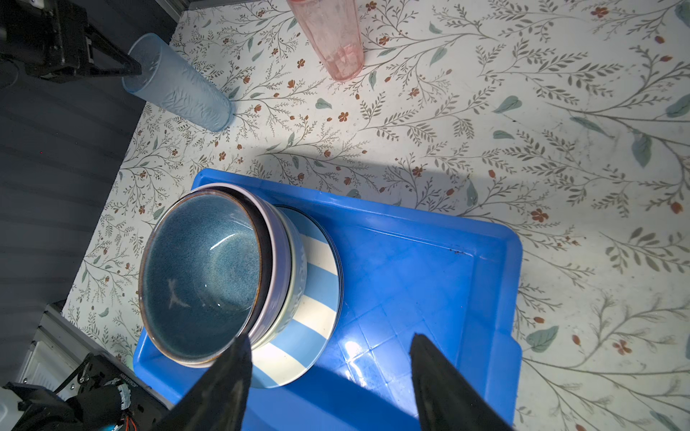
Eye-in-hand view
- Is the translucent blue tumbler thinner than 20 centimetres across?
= yes
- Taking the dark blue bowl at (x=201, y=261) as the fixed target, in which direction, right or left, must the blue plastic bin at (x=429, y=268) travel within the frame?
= left
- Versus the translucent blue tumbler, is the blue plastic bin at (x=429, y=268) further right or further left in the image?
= right
